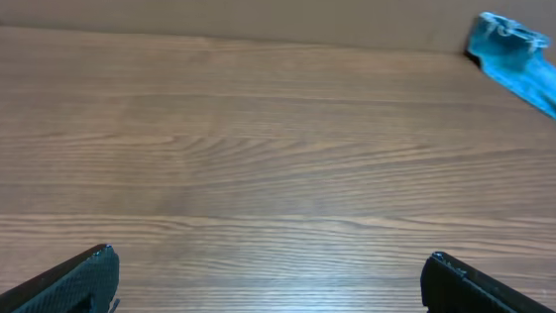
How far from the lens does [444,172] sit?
17.71 inches

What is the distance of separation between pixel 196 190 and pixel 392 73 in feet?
1.358

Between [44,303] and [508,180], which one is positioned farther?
[508,180]

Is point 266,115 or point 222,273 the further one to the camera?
point 266,115

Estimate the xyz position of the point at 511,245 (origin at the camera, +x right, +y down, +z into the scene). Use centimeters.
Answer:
(28.0, 10.6, 38.9)

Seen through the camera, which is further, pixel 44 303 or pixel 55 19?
pixel 55 19

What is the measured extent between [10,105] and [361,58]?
0.571m

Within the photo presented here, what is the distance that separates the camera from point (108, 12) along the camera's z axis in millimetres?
560

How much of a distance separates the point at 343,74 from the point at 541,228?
35.8 centimetres

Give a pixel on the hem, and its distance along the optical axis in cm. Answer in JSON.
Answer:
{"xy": [509, 44], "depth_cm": 59.5}

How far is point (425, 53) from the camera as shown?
25.24 inches

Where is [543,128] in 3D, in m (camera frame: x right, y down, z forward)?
(0.439, -0.047, 0.533)

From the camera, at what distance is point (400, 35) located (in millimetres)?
620

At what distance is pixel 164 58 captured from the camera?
546 mm

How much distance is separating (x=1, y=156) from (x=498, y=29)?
2.625 ft

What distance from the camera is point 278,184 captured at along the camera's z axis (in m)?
0.408

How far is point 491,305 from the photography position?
6.8 centimetres

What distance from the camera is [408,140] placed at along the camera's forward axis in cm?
48.3
